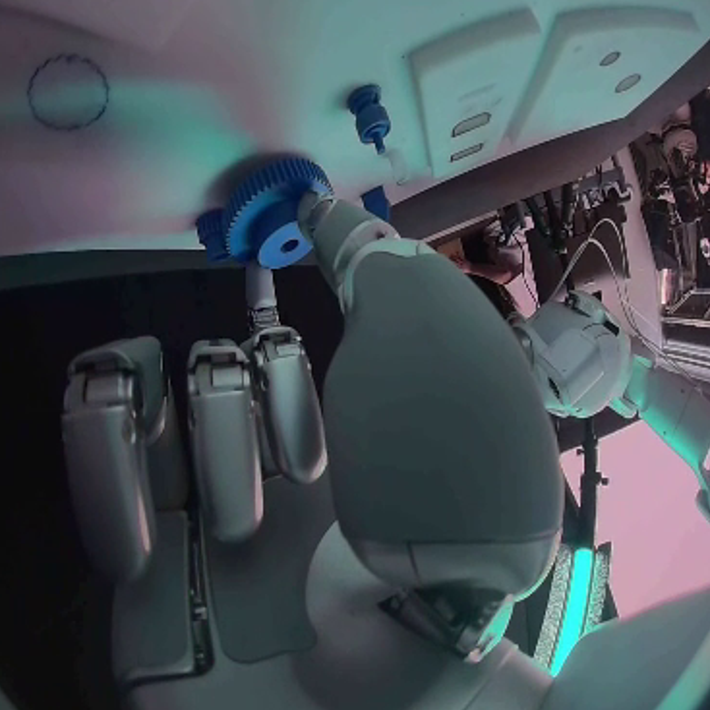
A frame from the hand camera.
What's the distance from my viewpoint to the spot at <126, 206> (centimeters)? It's roughly 7.9cm from the lens.
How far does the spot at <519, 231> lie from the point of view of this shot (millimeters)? Approximately 1155mm.
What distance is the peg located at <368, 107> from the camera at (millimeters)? Roughly 83mm.
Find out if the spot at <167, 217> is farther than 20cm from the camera Nope.
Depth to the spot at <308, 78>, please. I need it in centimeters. The depth is 6.7cm.
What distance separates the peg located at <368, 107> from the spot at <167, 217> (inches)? They're about 4.3in apart.
